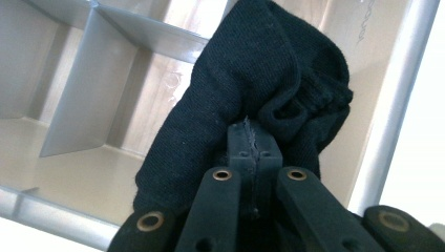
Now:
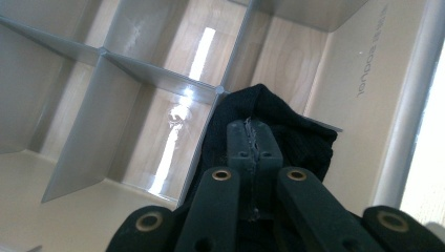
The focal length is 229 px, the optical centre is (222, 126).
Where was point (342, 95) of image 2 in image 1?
[342, 48]
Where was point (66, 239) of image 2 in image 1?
[63, 186]
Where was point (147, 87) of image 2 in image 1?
[144, 52]
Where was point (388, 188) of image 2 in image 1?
[387, 123]
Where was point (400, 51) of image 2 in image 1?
out of view
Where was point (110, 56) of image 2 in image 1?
[102, 9]
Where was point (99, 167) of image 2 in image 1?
[97, 131]
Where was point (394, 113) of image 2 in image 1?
[394, 48]
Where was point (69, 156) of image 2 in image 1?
[66, 114]
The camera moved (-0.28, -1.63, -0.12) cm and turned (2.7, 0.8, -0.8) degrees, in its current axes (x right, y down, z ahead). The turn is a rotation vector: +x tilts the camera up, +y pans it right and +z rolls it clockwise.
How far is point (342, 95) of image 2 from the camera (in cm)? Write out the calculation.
Match in image 1: (342, 48)
Lens distortion: small
With the camera's turn undone = (342, 48) rotated by (-2.7, -0.8, 0.8) degrees = (337, 62)
Parallax in y = 62 − 95 = -33 px
Pixels from centre = 62 − 126 = -64 px
Depth = (focal length × move down − pixels from centre × move ahead) ÷ parallax = (229 × (-1.63) − (-64) × (-0.12)) ÷ (-33) = (-373.27 − 7.68) ÷ (-33) = -380.95 ÷ (-33) = 11.5 cm
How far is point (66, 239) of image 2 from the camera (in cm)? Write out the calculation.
Match in image 1: (63, 186)
Lens distortion: small
With the camera's turn undone = (63, 186) rotated by (-2.7, -0.8, 0.8) degrees = (55, 196)
Parallax in y = 196 − 239 = -43 px
Pixels from centre = 196 − 126 = 70 px
Depth = (focal length × move down − pixels from centre × move ahead) ÷ parallax = (229 × (-1.63) − 70 × (-0.12)) ÷ (-43) = (-373.27 − (-8.4)) ÷ (-43) = -364.87 ÷ (-43) = 8.5 cm
